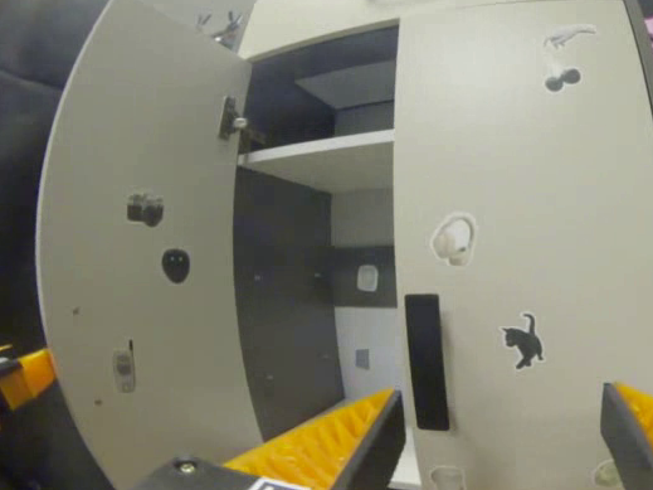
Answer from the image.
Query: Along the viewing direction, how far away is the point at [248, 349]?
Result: The point at [248, 349] sits about 52.4 centimeters away.
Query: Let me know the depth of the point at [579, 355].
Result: 30.3 centimeters from the camera.
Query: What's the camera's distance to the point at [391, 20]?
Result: The depth is 42.8 centimeters.
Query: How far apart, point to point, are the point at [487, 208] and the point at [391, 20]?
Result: 29.6 centimeters or so.
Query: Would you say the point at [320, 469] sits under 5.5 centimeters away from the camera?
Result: no
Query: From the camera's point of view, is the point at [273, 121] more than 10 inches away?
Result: yes
